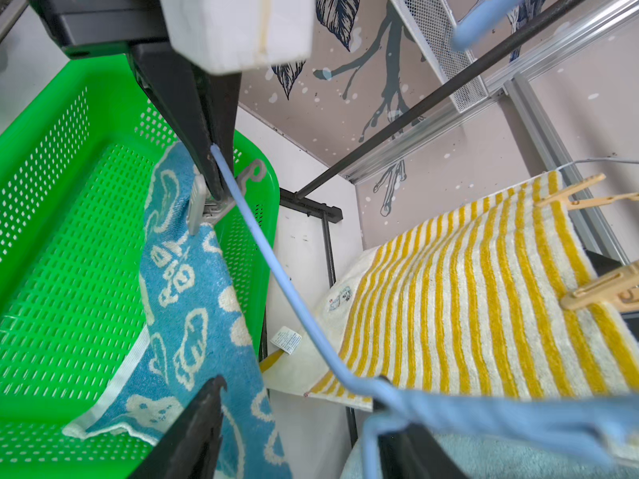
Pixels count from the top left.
**To centre the pale clothespin at x=613, y=288 in the shot, which way should the camera pan, right or left?**
Right.

**Where, right or left, would the pale clothespin at x=613, y=288 be in a top-bottom flipped copy of the picture?**
Right.

